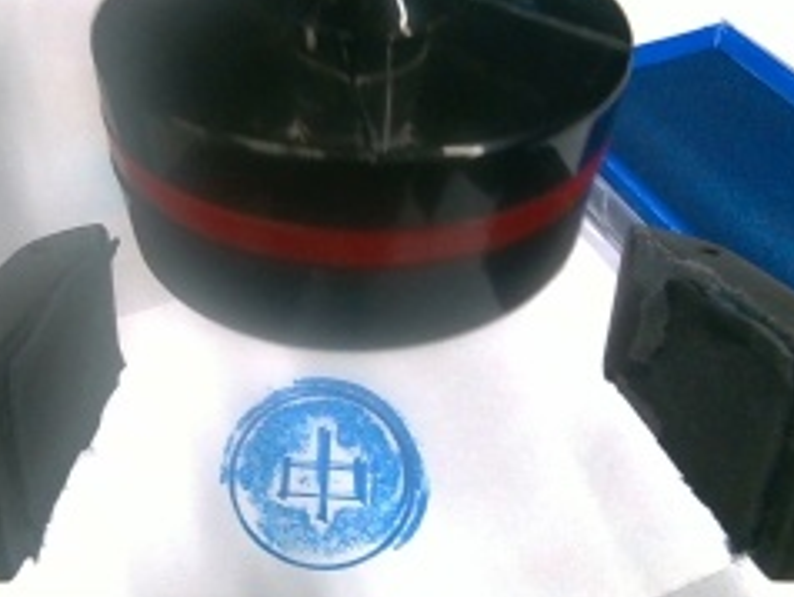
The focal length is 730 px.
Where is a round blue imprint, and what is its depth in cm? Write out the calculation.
Location: (325, 471)
Edges: (239, 512), (410, 436)
Size in pixels = √((410 - 239)² + (512 - 436)²) = 187 px
Real size ≈ 4.0 cm
Depth = focal length · real size / size in pixels = 730 · 4.0 / 187 = 15.6 cm
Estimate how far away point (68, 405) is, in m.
0.08
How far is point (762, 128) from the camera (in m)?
0.21
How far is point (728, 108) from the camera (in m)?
0.21
